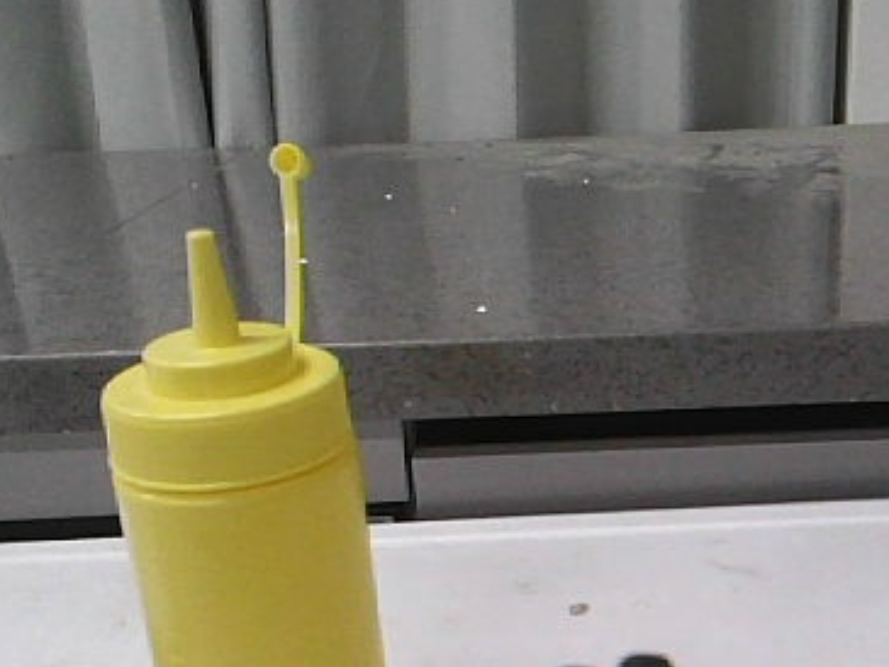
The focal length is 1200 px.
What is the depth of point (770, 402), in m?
0.577
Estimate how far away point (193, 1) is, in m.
1.107
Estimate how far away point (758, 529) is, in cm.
58.4
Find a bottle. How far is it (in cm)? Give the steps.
Position in the image: (235, 463)
Opposite edges: (143, 599), (368, 556)
Size in the image = sqrt((368 - 143)**2 + (599 - 556)**2) = 229 px
Actual size ~ 5.9 cm
Distance = focal length * actual size / size in the image = 1200 * 5.9 / 229 = 30.9 cm
